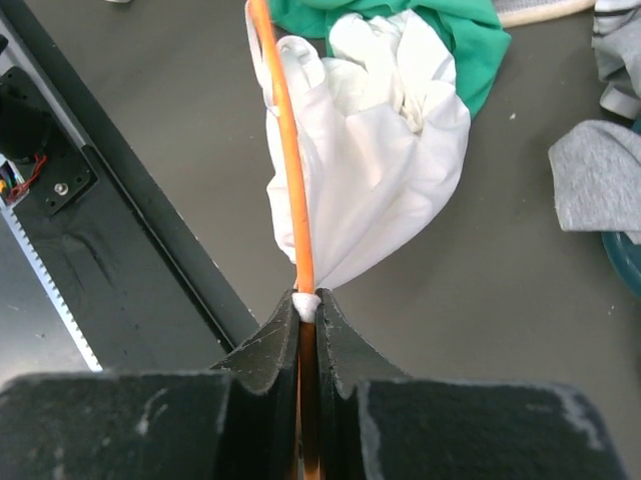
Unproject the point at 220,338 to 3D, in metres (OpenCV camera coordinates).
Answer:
(-0.096, 0.092, 0.378)

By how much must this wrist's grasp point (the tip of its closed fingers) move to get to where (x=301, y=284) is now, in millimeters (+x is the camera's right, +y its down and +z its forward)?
(-2, -6, -18)

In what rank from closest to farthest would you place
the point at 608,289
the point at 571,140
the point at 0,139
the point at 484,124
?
the point at 571,140 → the point at 608,289 → the point at 484,124 → the point at 0,139

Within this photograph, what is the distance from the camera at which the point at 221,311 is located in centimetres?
39.0

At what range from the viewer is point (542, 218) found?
1.090 ft

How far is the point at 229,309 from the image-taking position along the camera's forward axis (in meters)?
0.386

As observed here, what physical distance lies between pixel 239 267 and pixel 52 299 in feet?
0.698

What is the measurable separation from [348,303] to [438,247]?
0.094 metres

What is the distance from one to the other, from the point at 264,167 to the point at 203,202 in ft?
0.240

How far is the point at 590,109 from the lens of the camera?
33.7cm

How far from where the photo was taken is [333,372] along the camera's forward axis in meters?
0.075

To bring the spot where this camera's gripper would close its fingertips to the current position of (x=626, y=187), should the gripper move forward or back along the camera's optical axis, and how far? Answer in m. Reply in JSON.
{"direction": "forward", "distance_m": 0.090}

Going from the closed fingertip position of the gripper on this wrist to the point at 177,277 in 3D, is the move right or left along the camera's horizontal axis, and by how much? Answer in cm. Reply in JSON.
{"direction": "left", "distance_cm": 14.1}

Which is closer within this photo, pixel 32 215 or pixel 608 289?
pixel 608 289

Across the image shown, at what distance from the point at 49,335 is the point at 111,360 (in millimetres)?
81

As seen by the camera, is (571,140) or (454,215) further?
(454,215)

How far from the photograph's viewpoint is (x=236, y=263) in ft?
1.262

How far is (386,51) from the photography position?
1.095 feet

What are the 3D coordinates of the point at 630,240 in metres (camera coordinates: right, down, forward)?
(0.191, -0.002, 0.239)

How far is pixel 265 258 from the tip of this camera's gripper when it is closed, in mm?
235

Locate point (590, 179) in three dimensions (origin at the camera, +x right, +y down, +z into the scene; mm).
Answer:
(174, -41, 250)

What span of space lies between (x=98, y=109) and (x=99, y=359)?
0.283 metres

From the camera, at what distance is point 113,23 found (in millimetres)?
462

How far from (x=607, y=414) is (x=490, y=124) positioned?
255mm

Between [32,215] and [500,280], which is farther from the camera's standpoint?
[32,215]

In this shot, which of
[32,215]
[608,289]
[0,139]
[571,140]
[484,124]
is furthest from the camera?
[32,215]

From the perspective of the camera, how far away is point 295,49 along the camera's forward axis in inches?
13.04
